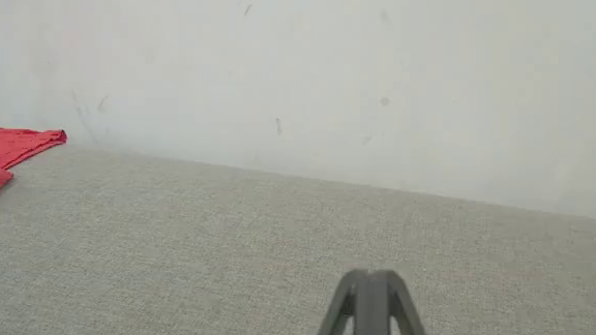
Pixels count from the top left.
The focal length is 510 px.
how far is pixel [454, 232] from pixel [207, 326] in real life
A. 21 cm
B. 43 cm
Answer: A
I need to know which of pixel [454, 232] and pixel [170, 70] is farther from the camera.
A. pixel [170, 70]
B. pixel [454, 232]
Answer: A
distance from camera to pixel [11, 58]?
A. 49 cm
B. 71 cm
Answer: B
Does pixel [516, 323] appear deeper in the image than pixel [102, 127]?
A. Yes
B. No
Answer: B
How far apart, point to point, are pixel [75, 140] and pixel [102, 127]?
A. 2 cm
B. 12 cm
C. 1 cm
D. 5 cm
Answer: D
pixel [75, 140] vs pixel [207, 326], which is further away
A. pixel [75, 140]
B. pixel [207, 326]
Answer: A
